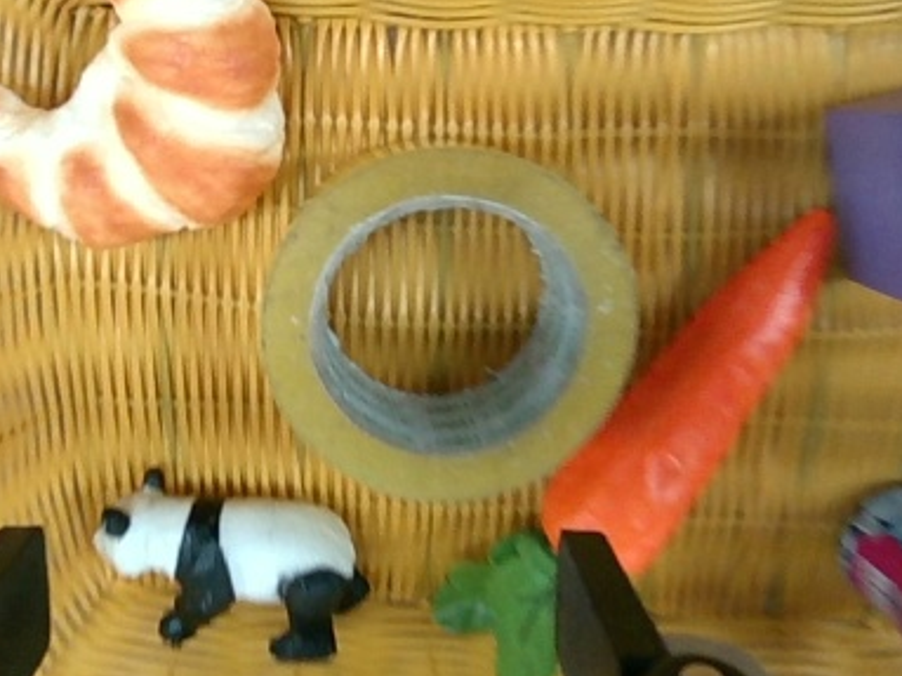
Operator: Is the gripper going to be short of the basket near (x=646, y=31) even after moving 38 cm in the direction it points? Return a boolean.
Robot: False
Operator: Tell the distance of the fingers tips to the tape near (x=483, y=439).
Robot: 14 cm
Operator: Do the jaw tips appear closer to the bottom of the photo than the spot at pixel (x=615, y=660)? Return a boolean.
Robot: False
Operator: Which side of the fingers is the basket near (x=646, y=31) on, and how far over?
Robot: Right 11 cm
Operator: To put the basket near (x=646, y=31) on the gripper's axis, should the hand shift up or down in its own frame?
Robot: Up
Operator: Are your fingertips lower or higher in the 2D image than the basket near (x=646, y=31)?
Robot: Lower
